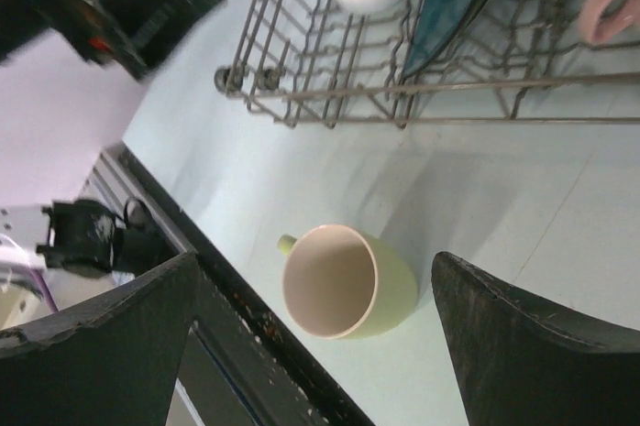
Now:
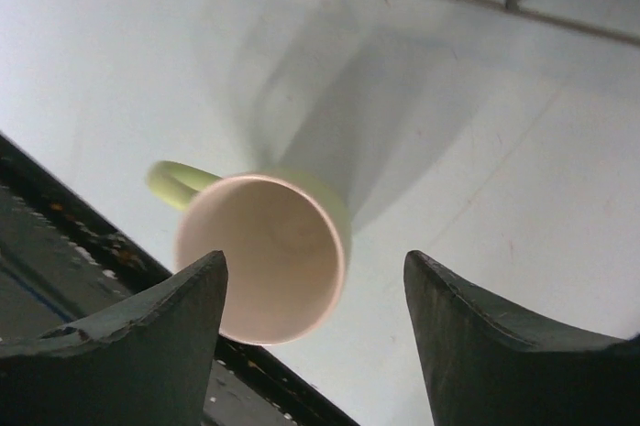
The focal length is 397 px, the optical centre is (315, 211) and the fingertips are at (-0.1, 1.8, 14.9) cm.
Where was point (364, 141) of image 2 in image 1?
[431, 227]
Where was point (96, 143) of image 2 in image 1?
[264, 249]
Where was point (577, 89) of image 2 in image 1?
[595, 165]
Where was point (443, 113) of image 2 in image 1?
[488, 200]
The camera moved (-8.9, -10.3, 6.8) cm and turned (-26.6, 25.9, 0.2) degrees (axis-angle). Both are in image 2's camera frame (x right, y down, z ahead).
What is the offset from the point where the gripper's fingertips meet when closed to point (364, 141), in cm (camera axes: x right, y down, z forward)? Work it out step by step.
Match in image 1: (431, 227)
Lens distortion: small
With the camera's turn undone = (431, 227) rotated by (26.6, -25.9, -0.2) degrees = (246, 31)
Disparity in x = 246 - 364 = -118 px
Pixels from centre = 246 - 315 = -69 px
Depth = (focal length × move right - pixels from centre × move ahead) / disparity = (397 × (-8.9) - (-69) × 6.8) / (-118) = (-3533.3 - (-469.2)) / (-118) = -3064.1 / (-118) = 26.0 cm
Right of the camera = (x - centre x) × depth / focal length = (364 - 315) × 26.0 / 397 = 3.2 cm
Down from the camera = (y - centre y) × depth / focal length = (141 - 211) × 26.0 / 397 = -4.6 cm
Offset = (right, down, depth) - fingertips = (3.2, -4.6, 26.0) - (-0.1, 1.8, 14.9) = (3.3, -6.4, 11.1) cm
Between the fingers? no
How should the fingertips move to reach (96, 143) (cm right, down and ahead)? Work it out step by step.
Match in image 1: (264, 249)
Lens distortion: small
With the camera's turn undone = (264, 249) rotated by (26.6, -25.9, -0.2) degrees = (38, 43)
Disparity in y = 43 - 143 = -100 px
Pixels from centre = 43 - 211 = -168 px
Depth = (focal length × move down - pixels from centre × move ahead) / disparity = (397 × (-10.3) - (-168) × 6.8) / (-100) = (-4089.1 - (-1142.4)) / (-100) = -2946.7 / (-100) = 29.5 cm
Right of the camera = (x - centre x) × depth / focal length = (96 - 315) × 29.5 / 397 = -16.3 cm
Down from the camera = (y - centre y) × depth / focal length = (143 - 211) × 29.5 / 397 = -5.1 cm
Offset = (right, down, depth) - fingertips = (-16.3, -5.1, 29.5) - (-0.1, 1.8, 14.9) = (-16.2, -6.9, 14.6) cm
Between the fingers? no
